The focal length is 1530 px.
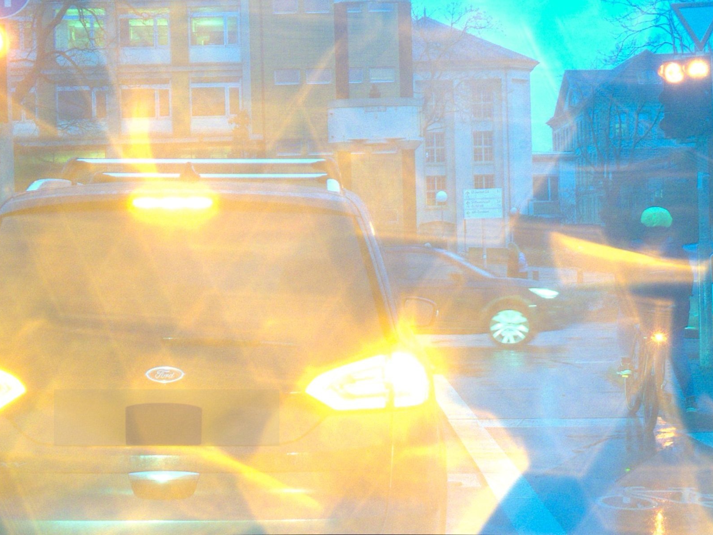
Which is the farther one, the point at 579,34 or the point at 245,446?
the point at 579,34

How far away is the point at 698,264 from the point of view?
1240cm

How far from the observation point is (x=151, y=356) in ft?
15.5

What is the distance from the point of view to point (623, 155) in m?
12.6

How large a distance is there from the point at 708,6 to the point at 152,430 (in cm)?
1187

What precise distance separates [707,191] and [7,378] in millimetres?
8771

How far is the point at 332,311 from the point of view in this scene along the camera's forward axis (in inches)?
186

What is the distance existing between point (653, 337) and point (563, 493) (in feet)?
4.84

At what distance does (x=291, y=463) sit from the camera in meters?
4.72

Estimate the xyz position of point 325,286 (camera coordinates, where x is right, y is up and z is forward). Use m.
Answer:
(-0.10, -0.06, 4.76)

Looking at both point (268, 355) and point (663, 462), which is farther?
point (663, 462)

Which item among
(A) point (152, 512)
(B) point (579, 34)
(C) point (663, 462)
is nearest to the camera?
(A) point (152, 512)

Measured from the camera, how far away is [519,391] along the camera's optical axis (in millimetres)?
12720

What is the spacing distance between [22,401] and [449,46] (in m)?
11.6

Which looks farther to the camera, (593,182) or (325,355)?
(593,182)

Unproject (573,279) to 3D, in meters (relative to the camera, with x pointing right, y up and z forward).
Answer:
(1.79, -0.10, 12.59)

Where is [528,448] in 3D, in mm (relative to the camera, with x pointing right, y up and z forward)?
(1434, -1496, 12710)

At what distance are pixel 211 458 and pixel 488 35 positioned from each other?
38.3 ft

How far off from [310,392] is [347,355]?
0.57 feet

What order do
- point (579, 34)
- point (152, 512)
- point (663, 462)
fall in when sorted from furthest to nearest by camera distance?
1. point (579, 34)
2. point (663, 462)
3. point (152, 512)

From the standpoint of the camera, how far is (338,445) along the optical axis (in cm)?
472

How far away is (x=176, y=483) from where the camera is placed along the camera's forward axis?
184 inches

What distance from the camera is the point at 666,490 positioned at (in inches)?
485
